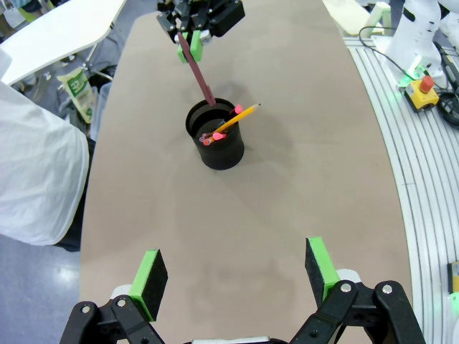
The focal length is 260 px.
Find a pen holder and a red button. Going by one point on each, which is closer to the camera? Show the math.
Pen holder: pixel (222, 154), depth ≈ 41.5 cm
Red button: pixel (427, 82), depth ≈ 51.1 cm
Depths: 41.5 < 51.1
Closer to the camera: pen holder
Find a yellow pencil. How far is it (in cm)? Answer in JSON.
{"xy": [241, 115], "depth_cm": 35.8}
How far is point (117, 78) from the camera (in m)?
0.601
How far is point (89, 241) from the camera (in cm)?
44.6
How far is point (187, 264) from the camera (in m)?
0.409
